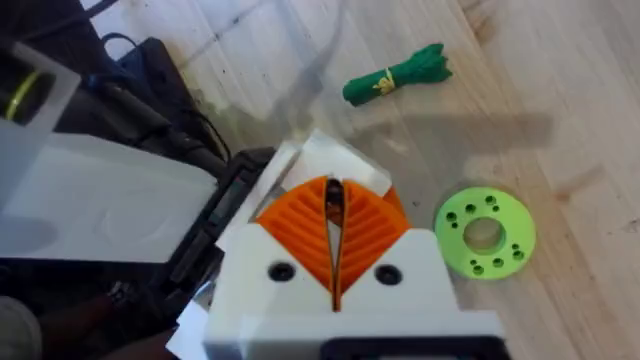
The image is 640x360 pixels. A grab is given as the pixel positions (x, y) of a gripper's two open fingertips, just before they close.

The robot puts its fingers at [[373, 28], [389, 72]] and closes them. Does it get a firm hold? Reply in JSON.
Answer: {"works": false, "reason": "finger_hits_object"}

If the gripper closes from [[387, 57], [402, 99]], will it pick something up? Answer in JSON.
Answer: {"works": true}

